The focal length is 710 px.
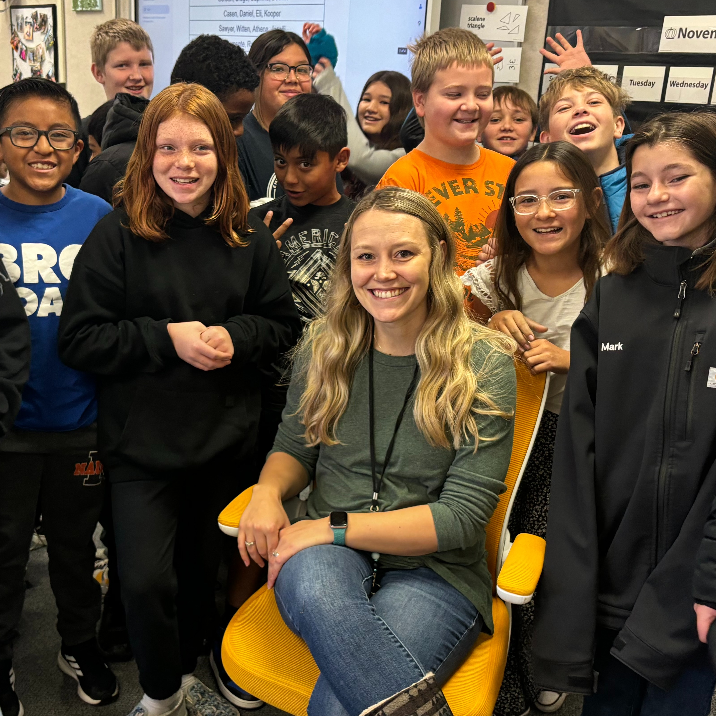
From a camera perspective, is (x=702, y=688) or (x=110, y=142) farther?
(x=110, y=142)

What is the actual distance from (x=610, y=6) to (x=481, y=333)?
7.88 ft

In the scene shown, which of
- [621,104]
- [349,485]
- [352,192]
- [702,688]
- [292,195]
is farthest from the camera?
[352,192]

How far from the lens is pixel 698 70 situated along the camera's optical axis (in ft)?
10.2

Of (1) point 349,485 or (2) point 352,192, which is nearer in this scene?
(1) point 349,485

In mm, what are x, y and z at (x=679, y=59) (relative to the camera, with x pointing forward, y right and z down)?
(3139, 1428, -1325)

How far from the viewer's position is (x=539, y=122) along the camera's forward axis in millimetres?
2725

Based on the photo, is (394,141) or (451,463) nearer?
(451,463)

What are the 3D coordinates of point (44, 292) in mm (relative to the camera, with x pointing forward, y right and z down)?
(1748, -777, -162)

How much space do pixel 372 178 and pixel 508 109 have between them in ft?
2.08

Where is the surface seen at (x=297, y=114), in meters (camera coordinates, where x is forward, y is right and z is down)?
(2.06, -0.18, -0.71)

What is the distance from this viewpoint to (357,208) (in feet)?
5.27

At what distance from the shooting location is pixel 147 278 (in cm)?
171

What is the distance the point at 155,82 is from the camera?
4.60m

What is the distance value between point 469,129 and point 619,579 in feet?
4.45

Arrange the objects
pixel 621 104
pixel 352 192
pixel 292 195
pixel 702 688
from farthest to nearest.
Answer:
pixel 352 192 → pixel 621 104 → pixel 292 195 → pixel 702 688

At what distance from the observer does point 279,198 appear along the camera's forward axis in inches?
88.8

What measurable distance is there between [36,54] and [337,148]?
12.9 feet

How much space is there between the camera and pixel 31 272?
1.74 metres

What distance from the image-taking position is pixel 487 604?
1.52 m

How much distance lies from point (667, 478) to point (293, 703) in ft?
2.77

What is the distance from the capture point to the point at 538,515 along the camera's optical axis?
1.79m

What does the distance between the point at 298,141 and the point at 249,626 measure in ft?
4.26
